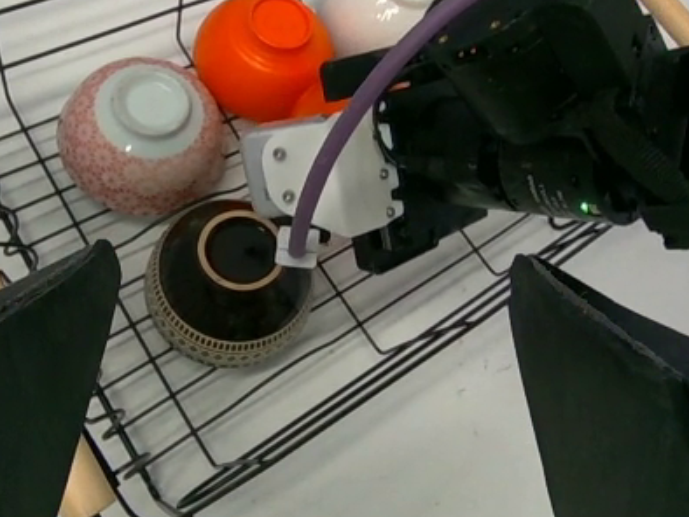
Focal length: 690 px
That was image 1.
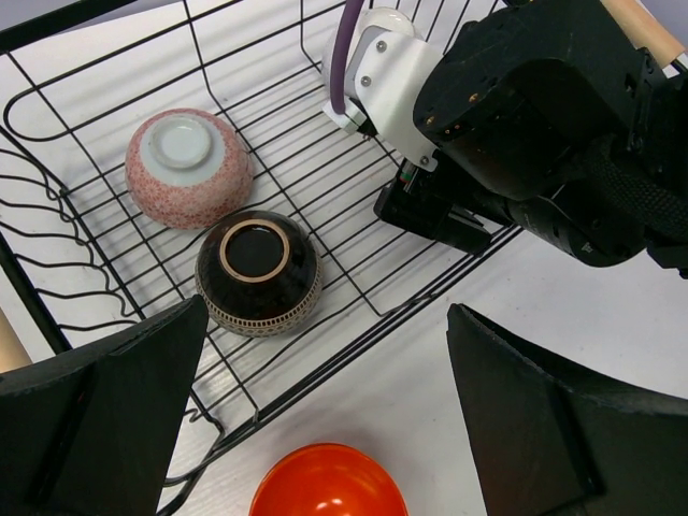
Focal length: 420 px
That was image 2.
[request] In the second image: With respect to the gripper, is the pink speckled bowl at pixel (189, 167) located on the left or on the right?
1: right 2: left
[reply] 2
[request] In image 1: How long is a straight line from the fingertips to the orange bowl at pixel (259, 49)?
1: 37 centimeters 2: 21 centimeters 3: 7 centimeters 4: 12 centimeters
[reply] 1
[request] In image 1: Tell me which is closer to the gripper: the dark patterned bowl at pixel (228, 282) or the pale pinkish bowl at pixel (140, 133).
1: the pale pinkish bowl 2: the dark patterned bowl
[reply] 2
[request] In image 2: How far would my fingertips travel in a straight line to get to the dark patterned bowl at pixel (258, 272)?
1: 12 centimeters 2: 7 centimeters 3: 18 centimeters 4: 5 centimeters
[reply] 3
